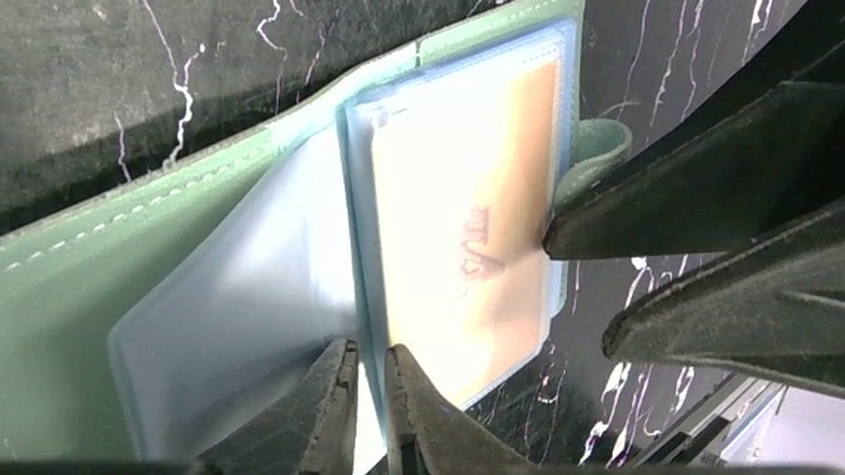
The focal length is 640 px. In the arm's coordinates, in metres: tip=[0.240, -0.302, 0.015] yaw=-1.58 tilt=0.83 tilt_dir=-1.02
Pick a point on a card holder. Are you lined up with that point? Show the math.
Card holder: at (6, 314)
Going straight down, the gripper lands at: (347, 344)
Error right in the image ≈ -0.068 m
Error up in the image ≈ 0.036 m
Image right, in the arm's axes = (cos(yaw), sin(yaw)) = (cos(-1.58), sin(-1.58)) = (-0.009, -1.000)
Image up, in the arm's axes = (-sin(yaw), cos(yaw)) = (1.000, -0.009)
Move = error right * image right + error up * image up = -0.068 * (-0.009, -1.000) + 0.036 * (1.000, -0.009) = (0.037, 0.068) m
Goal = tip + move = (0.240, -0.302) + (0.037, 0.068) = (0.277, -0.234) m
Length of the move = sqrt(0.037^2 + 0.068^2) = 0.077 m
Lined up (within 0.02 m)? 0.077 >= 0.02, so no
